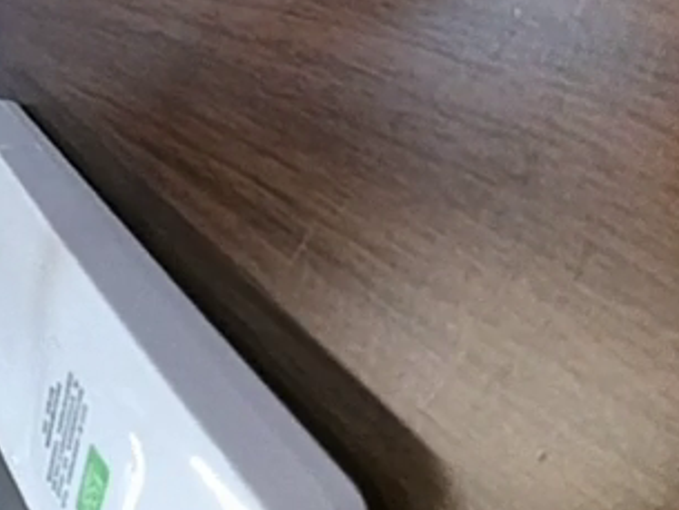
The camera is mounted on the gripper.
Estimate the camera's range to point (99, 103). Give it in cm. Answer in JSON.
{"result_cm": 13.5}

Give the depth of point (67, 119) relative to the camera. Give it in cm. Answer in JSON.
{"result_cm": 14.5}

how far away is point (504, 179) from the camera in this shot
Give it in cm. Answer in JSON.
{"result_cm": 7.7}

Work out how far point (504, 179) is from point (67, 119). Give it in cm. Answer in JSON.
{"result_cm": 10.1}

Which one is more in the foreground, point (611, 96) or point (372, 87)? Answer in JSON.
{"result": "point (611, 96)"}

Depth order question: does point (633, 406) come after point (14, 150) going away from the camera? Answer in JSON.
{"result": false}

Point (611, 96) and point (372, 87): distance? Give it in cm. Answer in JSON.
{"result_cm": 3.0}

